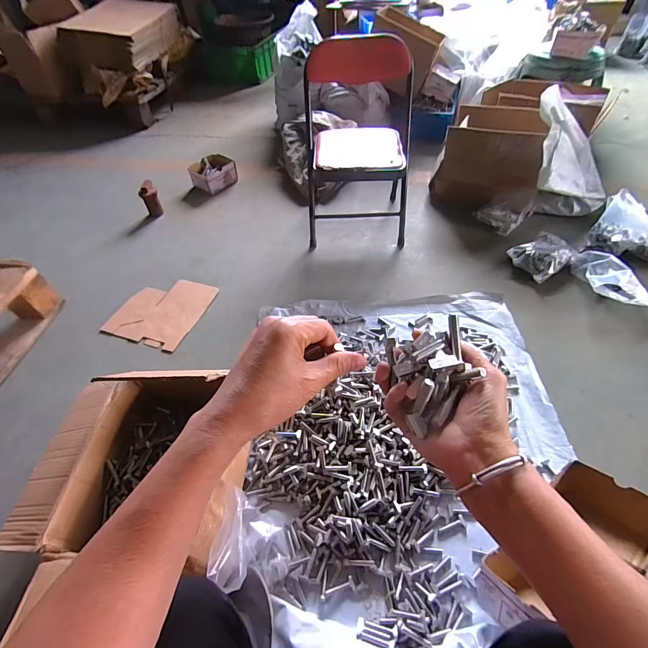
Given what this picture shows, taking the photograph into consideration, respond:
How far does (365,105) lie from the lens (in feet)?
5.409

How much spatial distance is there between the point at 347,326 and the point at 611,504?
65.7 centimetres

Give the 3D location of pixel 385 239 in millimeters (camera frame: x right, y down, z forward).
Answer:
(219, -300, 1271)

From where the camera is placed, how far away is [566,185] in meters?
1.189

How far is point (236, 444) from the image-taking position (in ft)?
0.781

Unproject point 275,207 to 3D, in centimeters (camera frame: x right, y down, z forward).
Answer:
(-19.4, -47.1, 145.0)

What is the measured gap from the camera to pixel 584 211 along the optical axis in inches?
50.68

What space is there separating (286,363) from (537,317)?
3.220ft

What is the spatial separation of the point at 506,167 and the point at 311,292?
803 millimetres

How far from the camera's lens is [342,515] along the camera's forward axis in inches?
26.24

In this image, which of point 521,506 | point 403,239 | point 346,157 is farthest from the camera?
point 403,239

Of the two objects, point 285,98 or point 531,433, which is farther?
point 285,98

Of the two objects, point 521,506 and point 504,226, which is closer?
point 521,506

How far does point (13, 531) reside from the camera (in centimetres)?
60.3

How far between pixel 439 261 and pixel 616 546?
82.9 centimetres

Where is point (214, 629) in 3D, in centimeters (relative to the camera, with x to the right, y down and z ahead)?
(-7.6, 21.2, 24.9)

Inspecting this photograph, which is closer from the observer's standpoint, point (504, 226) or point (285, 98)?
point (504, 226)

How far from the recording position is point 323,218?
1376mm

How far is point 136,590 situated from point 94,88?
2.603 m

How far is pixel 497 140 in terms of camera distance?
1197 mm

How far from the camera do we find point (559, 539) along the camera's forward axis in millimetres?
227

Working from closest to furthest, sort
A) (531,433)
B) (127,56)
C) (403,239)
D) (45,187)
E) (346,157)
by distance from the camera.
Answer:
(531,433) < (346,157) < (403,239) < (45,187) < (127,56)

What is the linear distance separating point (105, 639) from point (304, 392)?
170 mm
